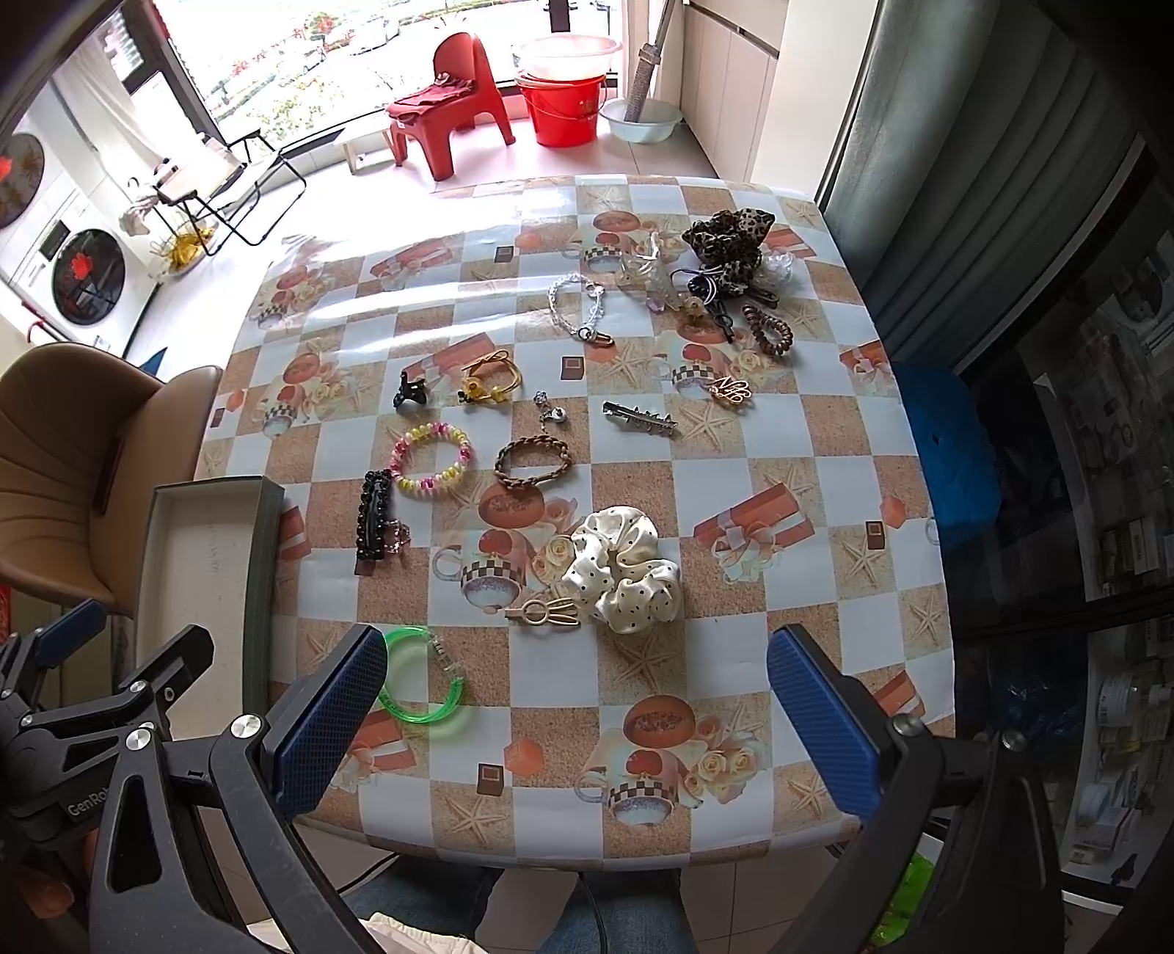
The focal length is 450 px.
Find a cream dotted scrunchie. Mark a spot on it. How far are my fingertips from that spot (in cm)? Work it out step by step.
Where the fingertips would meet: pixel (578, 624), depth ≈ 12.9 cm
Cream dotted scrunchie: pixel (617, 577), depth ≈ 30.6 cm
Forward = object depth - fingertip depth = 30.6 - 12.9 = 17.7 cm
Right of the fingertips ≈ 2.8 cm
Down from the fingertips ≈ 1.7 cm
Total distance = √(forward² + right² + down²) = √(17.7² + 2.8² + 1.7²) = 18.0 cm
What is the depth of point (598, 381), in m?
0.383
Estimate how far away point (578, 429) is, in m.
0.370
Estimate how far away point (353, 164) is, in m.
1.410
